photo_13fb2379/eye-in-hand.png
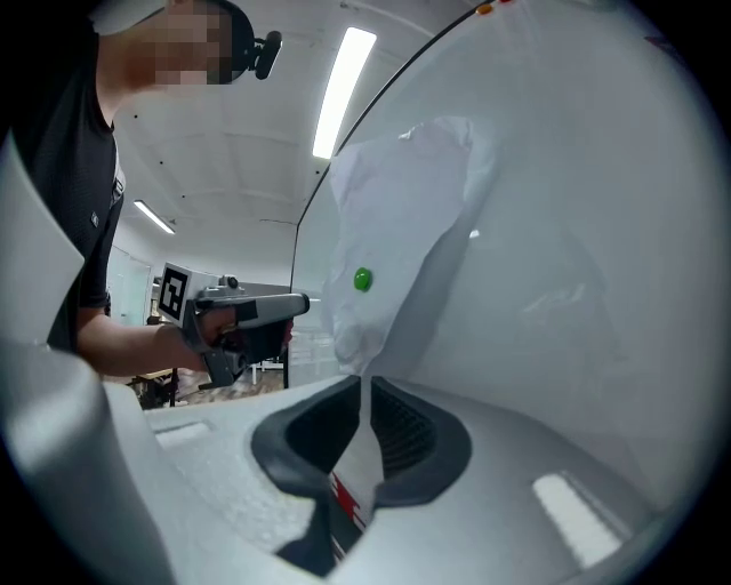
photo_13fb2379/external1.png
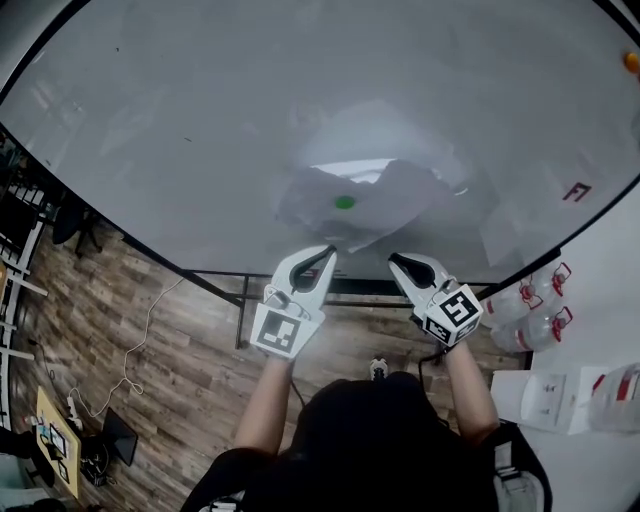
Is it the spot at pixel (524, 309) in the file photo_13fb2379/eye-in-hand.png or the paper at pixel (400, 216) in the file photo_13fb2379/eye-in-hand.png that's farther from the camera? Between the spot at pixel (524, 309) in the file photo_13fb2379/eye-in-hand.png and the paper at pixel (400, 216) in the file photo_13fb2379/eye-in-hand.png, the greater distance from the camera belongs to the paper at pixel (400, 216) in the file photo_13fb2379/eye-in-hand.png.
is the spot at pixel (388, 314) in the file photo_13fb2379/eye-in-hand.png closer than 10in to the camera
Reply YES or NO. YES.
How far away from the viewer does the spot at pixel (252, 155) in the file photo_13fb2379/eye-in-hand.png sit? The spot at pixel (252, 155) in the file photo_13fb2379/eye-in-hand.png has a depth from the camera of 90.2in.
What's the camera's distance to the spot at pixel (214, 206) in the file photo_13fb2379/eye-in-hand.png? Looking through the camera, the spot at pixel (214, 206) in the file photo_13fb2379/eye-in-hand.png is about 129.8in away.
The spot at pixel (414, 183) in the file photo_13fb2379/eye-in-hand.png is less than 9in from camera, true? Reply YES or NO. YES.
